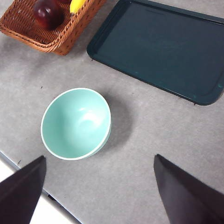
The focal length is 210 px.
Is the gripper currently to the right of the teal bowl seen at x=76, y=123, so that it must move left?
yes
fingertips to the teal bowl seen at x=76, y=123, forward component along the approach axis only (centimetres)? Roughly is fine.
approximately 25 centimetres
